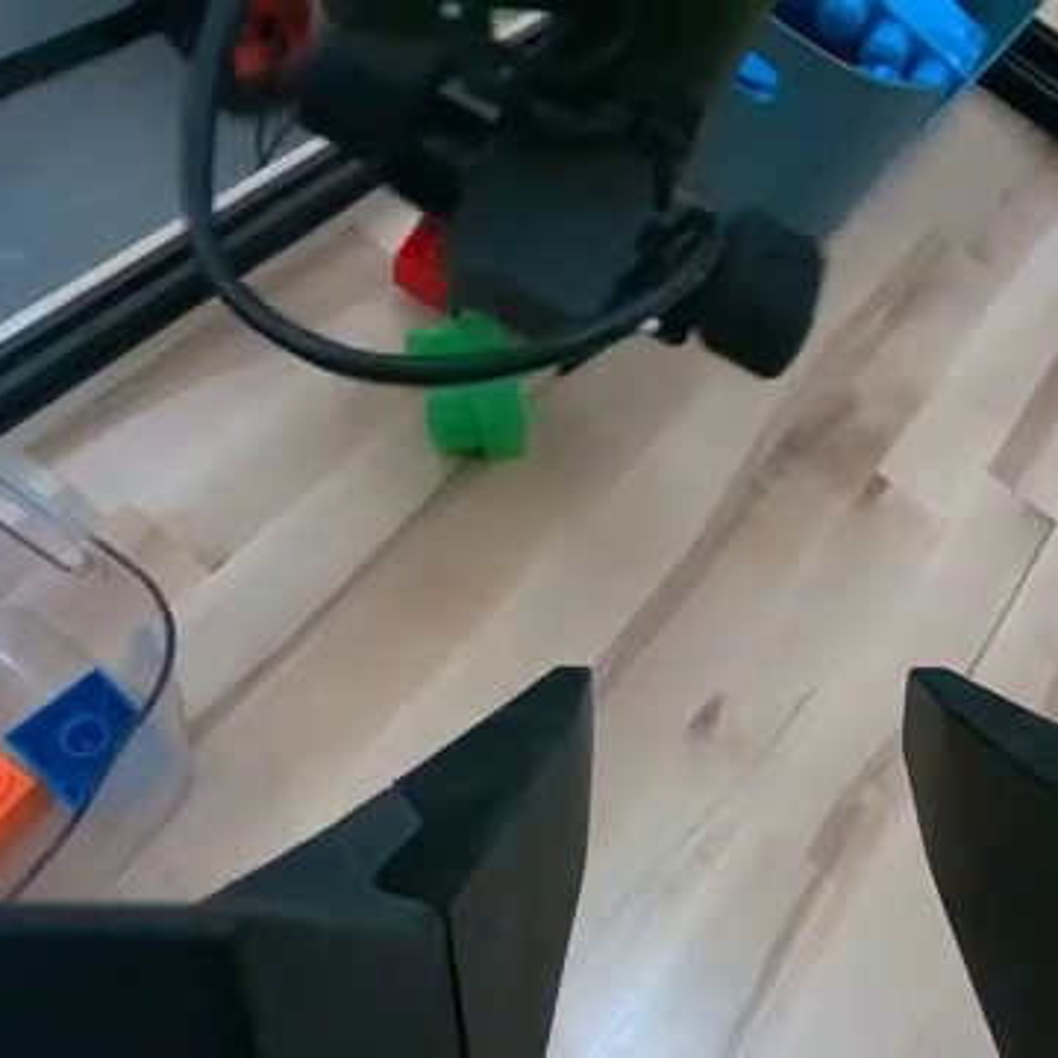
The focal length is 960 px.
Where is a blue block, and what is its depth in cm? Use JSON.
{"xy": [66, 739], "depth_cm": 29.7}
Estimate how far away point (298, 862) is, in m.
0.06
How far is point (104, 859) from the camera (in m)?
0.31
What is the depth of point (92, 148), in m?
1.46
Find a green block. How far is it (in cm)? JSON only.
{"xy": [471, 412], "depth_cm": 39.2}
